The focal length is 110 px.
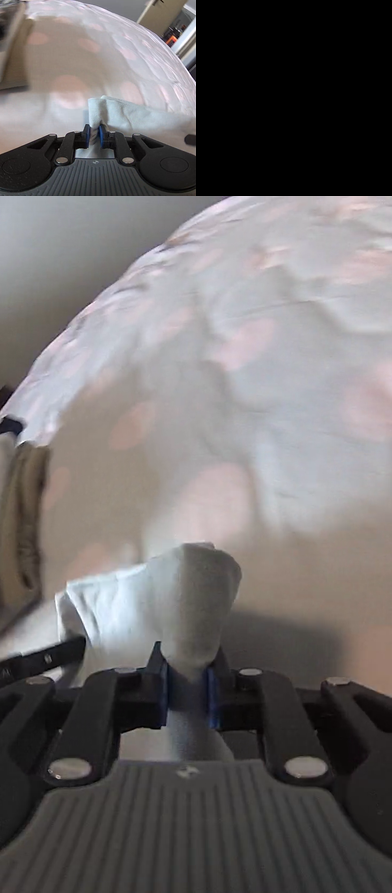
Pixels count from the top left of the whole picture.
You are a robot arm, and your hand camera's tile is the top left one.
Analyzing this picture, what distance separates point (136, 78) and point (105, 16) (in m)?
0.575

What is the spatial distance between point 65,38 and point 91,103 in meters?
0.225

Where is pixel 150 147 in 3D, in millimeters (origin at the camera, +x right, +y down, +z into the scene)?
(43, 39, 77)

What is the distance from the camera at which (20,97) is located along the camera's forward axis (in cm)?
15.1

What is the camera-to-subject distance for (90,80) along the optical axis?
228 mm

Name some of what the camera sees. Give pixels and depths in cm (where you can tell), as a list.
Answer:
- pale blue-white garment (137, 116): 19.2 cm
- doorway (185, 30)

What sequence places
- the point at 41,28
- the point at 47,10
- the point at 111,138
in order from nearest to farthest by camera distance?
the point at 111,138 < the point at 41,28 < the point at 47,10

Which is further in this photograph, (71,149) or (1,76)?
(1,76)

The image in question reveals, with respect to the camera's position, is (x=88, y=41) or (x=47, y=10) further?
(x=47, y=10)

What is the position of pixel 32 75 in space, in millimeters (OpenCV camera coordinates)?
(-120, -42, 180)

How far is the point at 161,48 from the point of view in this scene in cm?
67.8

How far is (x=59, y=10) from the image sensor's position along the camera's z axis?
410mm

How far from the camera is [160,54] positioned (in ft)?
1.839

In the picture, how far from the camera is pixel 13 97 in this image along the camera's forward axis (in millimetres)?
146

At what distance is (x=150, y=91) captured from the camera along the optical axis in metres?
0.299

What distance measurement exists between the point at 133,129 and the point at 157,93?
0.197 meters

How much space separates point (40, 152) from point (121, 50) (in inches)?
15.12

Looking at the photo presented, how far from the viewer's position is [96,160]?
59mm
